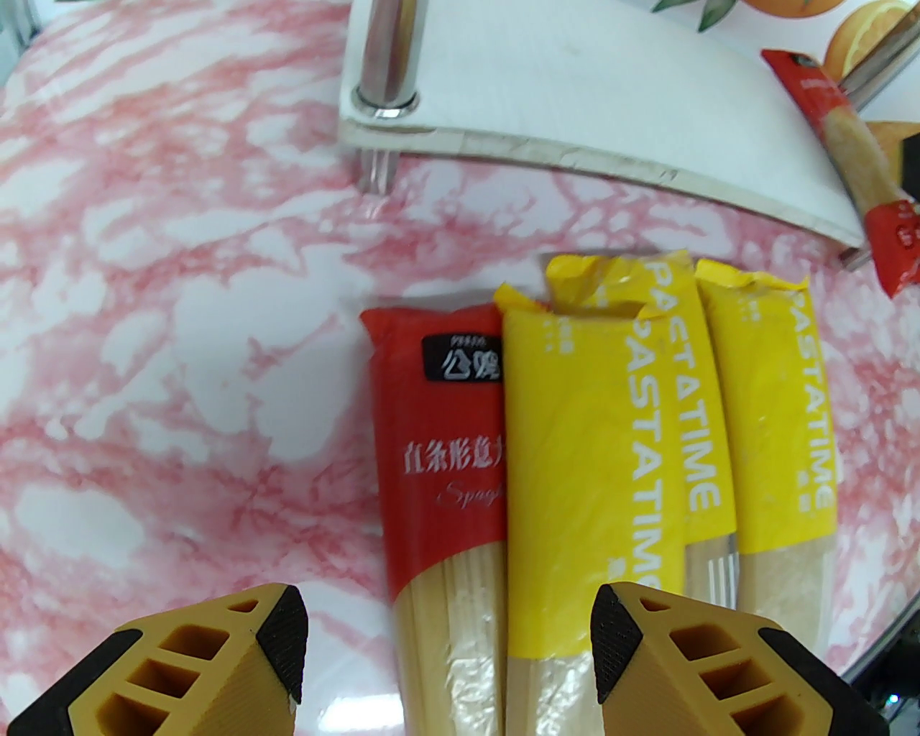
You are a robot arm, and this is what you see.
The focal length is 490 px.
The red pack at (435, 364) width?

Around 5.1 cm

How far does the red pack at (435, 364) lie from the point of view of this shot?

Around 19.3 cm

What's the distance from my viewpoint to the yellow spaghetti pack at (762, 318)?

Around 22.0 cm

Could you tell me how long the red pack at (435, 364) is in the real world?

Around 9.8 cm

